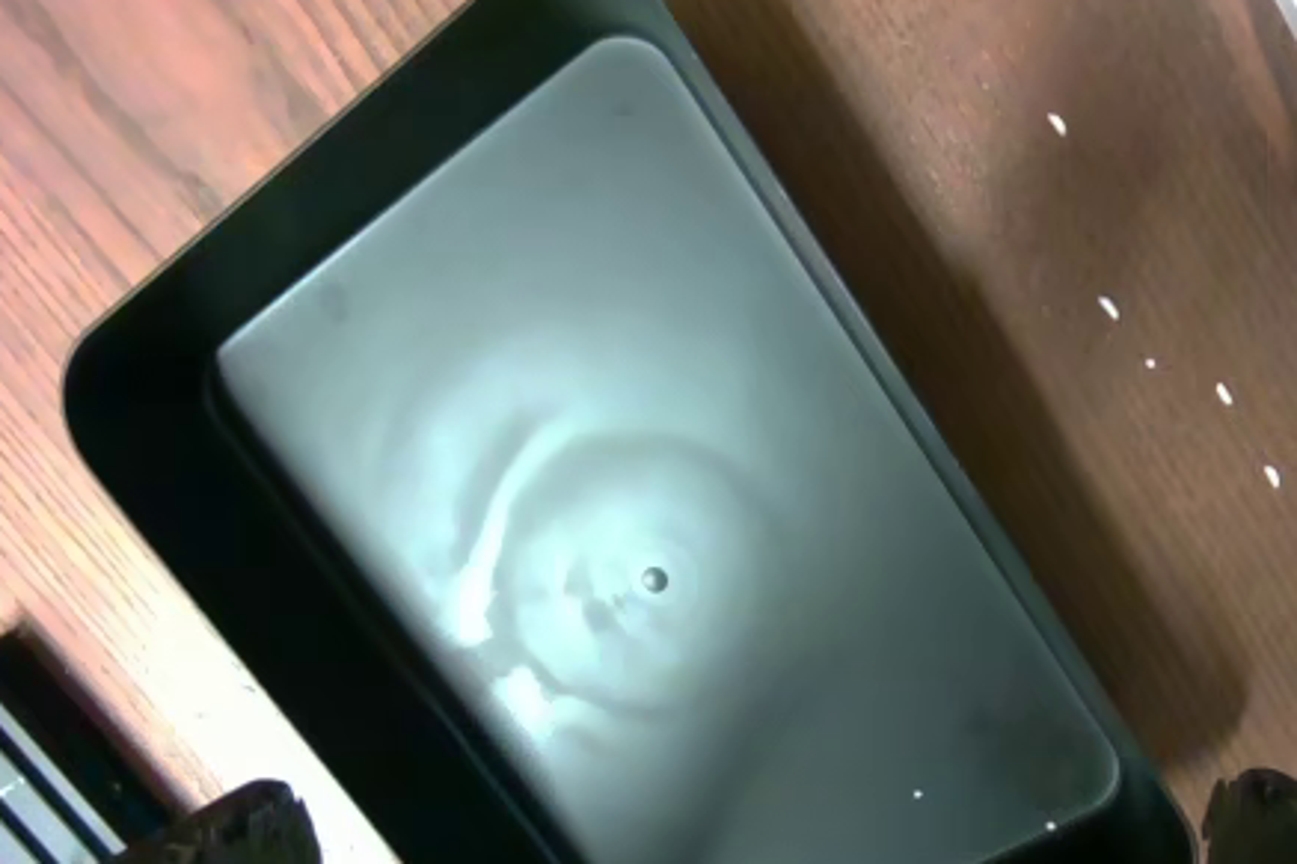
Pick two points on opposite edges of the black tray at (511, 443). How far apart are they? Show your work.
True size ≈ 18.6 cm
Opposite edges: (333, 768), (913, 396)
Apparent size = sqrt((913 - 333)^2 + (768 - 396)^2) = 689 px
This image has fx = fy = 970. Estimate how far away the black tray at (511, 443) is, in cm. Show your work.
Distance from the camera = focal length * true size / apparent size = 970 * 18.6 / 689 = 26.2 cm
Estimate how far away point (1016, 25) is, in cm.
22.9
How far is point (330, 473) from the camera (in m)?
0.281
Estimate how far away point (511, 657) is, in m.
0.288
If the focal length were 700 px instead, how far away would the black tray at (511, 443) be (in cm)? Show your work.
Distance from the camera = focal length * true size / apparent size = 700 * 18.6 / 689 = 18.9 cm
